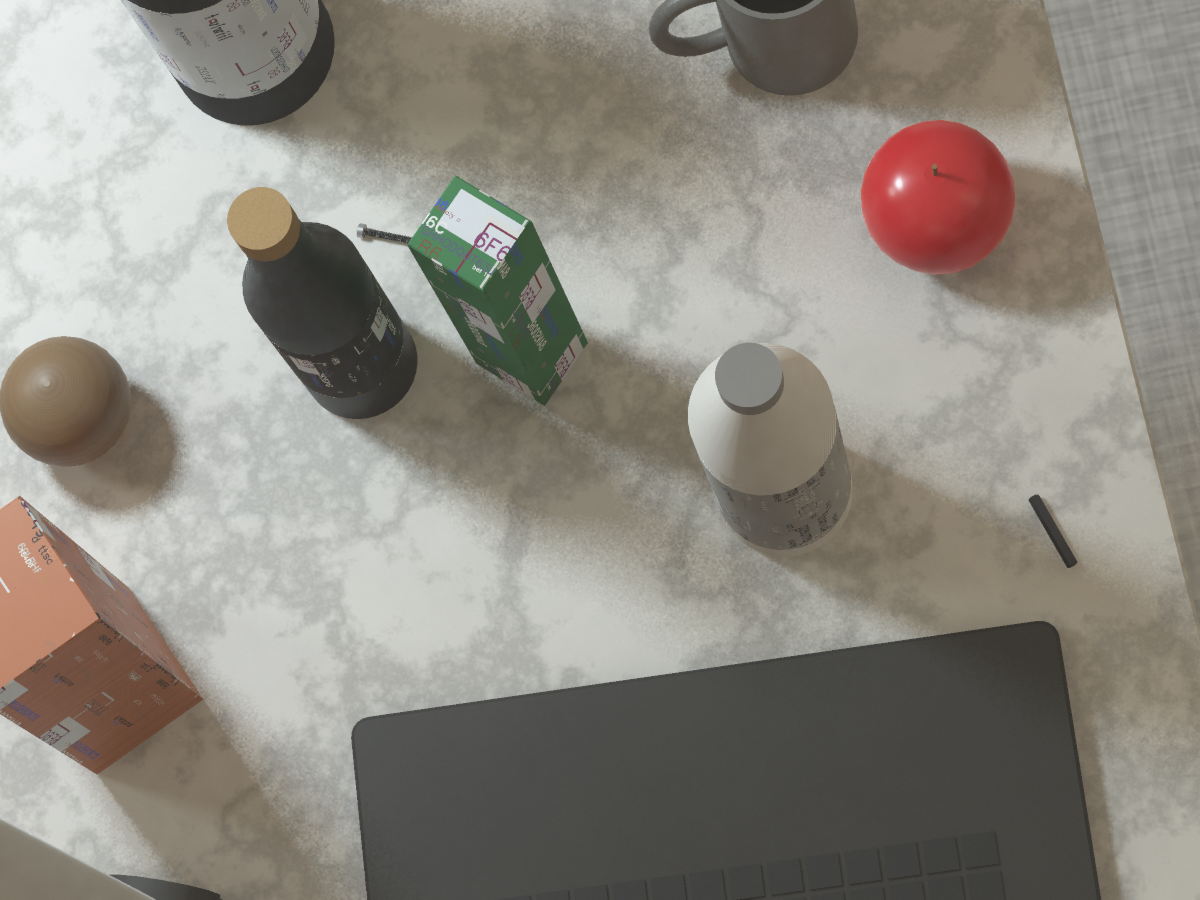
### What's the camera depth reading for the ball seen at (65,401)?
Around 5.6 ft

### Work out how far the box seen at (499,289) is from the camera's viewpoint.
Around 5.2 ft

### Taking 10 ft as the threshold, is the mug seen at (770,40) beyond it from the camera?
No

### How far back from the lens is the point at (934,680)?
Around 5.5 ft

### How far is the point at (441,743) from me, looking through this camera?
Around 5.6 ft

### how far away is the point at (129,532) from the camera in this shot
Around 5.8 ft

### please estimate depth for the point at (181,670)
Around 5.7 ft

